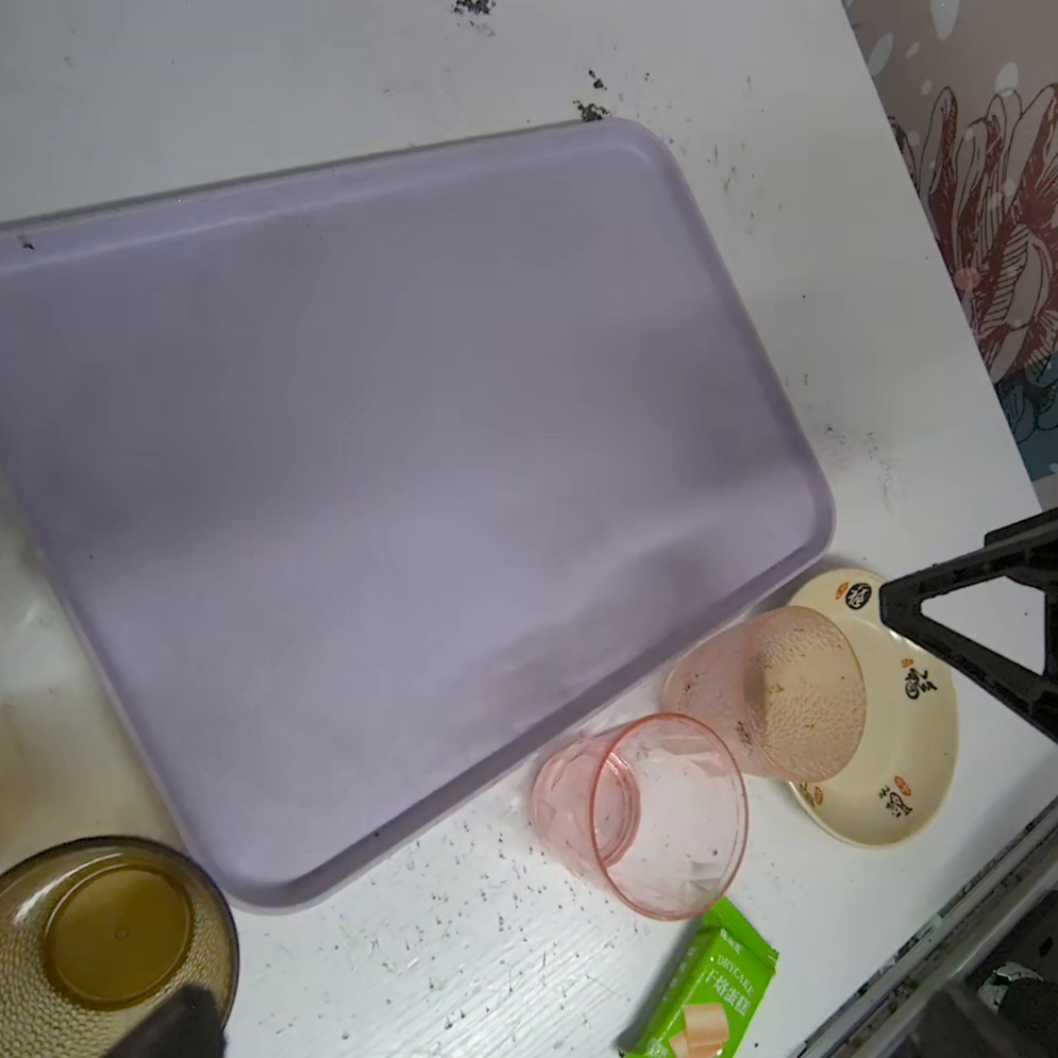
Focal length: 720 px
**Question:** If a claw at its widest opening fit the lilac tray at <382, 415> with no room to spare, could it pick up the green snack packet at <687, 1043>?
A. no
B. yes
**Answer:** B

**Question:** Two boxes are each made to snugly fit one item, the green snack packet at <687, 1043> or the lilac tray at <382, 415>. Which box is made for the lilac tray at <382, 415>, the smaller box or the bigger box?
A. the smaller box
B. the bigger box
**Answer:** B

